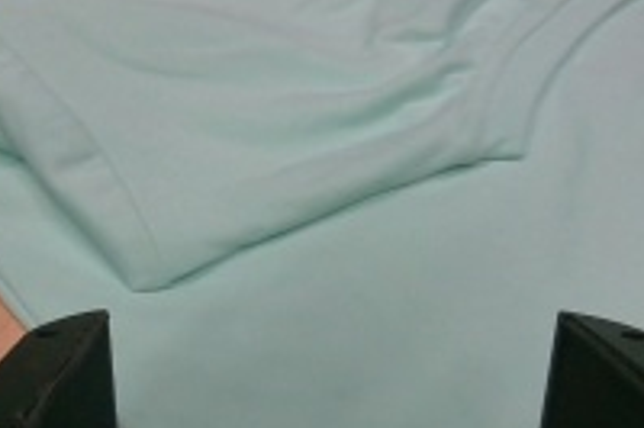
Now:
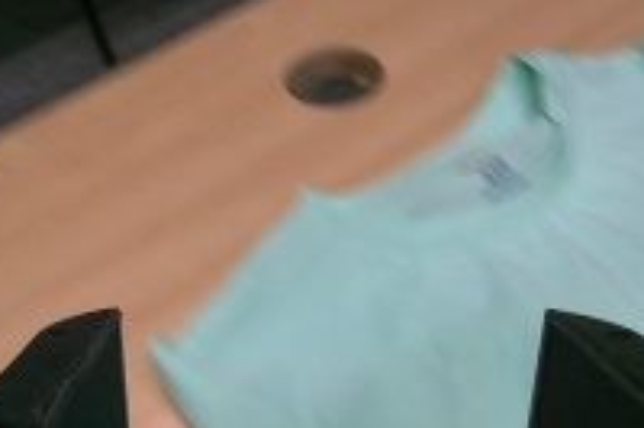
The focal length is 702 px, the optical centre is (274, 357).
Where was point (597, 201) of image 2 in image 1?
out of view
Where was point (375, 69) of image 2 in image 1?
out of view
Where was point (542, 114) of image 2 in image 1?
out of view
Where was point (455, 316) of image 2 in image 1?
out of view
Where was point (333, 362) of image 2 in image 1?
out of view
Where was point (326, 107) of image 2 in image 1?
out of view
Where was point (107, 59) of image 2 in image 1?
out of view
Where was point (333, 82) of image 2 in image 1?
out of view
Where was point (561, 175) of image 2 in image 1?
out of view
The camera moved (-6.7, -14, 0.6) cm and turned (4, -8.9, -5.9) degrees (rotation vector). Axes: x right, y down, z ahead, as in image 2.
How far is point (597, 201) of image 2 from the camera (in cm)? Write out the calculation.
Match in image 1: out of view, so can't triangulate
Estimated depth ≈ 28.7 cm
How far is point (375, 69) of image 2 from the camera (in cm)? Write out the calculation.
Match in image 1: out of view, so can't triangulate
Estimated depth ≈ 35.0 cm
